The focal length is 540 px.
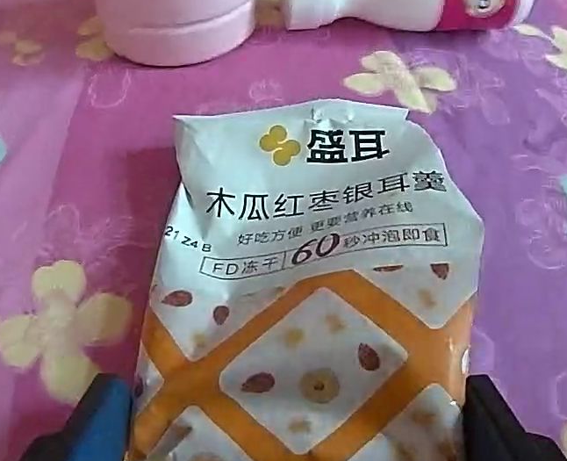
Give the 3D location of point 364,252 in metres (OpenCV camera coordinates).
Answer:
(0.019, 0.005, 0.123)

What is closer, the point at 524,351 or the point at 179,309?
the point at 179,309

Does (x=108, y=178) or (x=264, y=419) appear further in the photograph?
(x=108, y=178)

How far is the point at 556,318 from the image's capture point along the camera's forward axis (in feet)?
0.51

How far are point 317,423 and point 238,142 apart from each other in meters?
0.08

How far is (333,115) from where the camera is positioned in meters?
0.16

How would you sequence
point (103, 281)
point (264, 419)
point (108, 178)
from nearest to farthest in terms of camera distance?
point (264, 419) < point (103, 281) < point (108, 178)

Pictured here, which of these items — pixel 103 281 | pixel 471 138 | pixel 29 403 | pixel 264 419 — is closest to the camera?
pixel 264 419

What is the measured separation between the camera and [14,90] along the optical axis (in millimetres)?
194

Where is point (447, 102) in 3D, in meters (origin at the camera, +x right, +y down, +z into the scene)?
(0.065, -0.051, 0.205)

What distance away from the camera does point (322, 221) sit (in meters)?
0.14

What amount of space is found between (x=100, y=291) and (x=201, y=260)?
0.04m

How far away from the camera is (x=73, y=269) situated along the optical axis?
0.15 m

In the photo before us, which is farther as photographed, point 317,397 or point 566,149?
point 566,149

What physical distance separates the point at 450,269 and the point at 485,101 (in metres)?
0.12

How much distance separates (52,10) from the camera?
0.745 feet

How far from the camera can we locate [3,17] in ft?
0.73

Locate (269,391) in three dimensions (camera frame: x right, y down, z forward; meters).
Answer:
(-0.003, 0.033, 0.109)

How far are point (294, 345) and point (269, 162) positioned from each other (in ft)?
0.20

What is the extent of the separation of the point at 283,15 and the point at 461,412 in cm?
18.5

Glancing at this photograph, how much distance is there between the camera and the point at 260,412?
10.8 cm

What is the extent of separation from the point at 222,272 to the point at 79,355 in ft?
0.15

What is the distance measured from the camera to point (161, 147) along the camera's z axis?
0.18 meters
